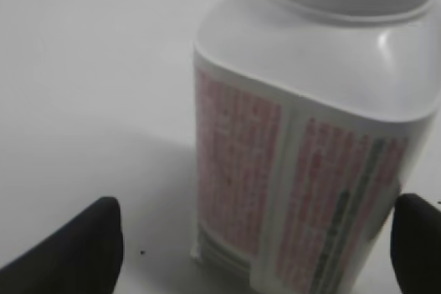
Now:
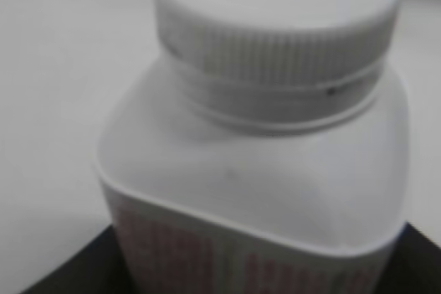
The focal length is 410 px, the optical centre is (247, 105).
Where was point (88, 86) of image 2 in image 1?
[185, 36]
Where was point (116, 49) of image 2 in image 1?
[208, 7]
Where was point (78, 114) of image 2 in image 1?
[177, 57]
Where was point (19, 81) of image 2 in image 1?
[126, 24]
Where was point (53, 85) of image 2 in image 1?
[155, 31]
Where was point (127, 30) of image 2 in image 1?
out of view
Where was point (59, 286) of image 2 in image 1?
on the gripper
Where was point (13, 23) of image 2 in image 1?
out of view
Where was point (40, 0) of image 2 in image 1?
out of view
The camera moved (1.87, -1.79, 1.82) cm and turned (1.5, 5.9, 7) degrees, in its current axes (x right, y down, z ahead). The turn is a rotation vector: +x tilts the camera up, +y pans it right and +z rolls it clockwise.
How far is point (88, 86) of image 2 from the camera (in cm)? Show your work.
Match in image 1: (185, 36)
Lens distortion: small
With the camera's turn undone = (185, 36) rotated by (-1.5, -5.9, -7) degrees = (134, 56)
Disparity in x = 134 - 88 = 46 px
Pixels from centre = 134 - 247 = -113 px
Depth = (focal length * move right - pixels from centre * move ahead) / disparity = (410 * 1.87 - (-113) * 1.82) / 46 = (766.7 - (-205.66)) / 46 = 972.36 / 46 = 21.1 cm
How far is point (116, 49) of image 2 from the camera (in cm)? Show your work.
Match in image 1: (208, 7)
Lens distortion: small
With the camera's turn undone = (208, 7) rotated by (-1.5, -5.9, -7) degrees = (154, 25)
Disparity in x = 154 - 116 = 38 px
Pixels from centre = 154 - 247 = -93 px
Depth = (focal length * move right - pixels from centre * move ahead) / disparity = (410 * 1.87 - (-93) * 1.82) / 38 = (766.7 - (-169.26)) / 38 = 935.96 / 38 = 24.6 cm
